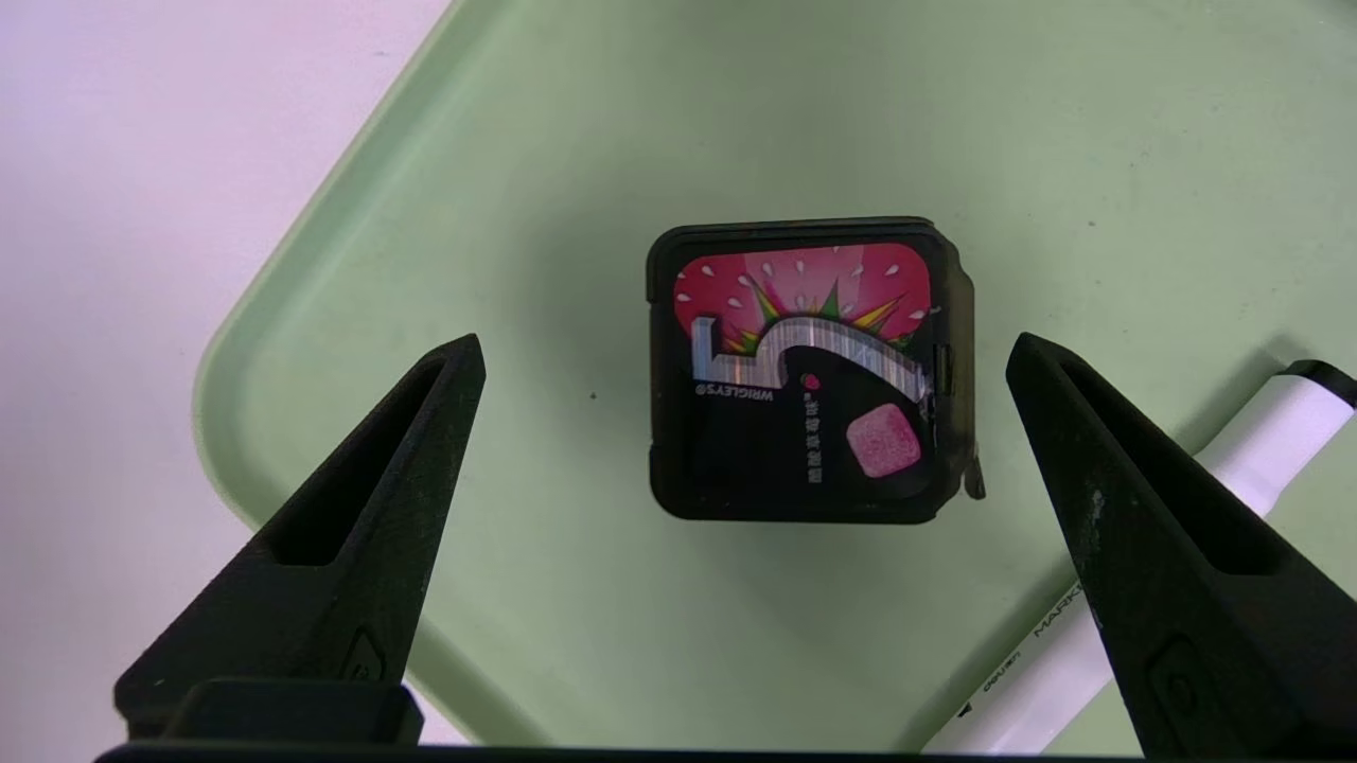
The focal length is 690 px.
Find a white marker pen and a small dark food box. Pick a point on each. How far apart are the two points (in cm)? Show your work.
White marker pen: pixel (1053, 674), depth: about 15.0 cm
Small dark food box: pixel (812, 314), depth: about 9.3 cm
Gap in the image plane: about 9.7 cm
Depth gap = 15.0 - 9.3 = 5.7 cm
Straight-line distance = sqrt(gap in the image plane^2 + depth gap^2) = sqrt(9.7^2 + 5.7^2) = 11.3 cm
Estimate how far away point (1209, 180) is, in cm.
15.7
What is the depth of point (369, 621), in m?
0.076
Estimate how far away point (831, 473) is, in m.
0.093
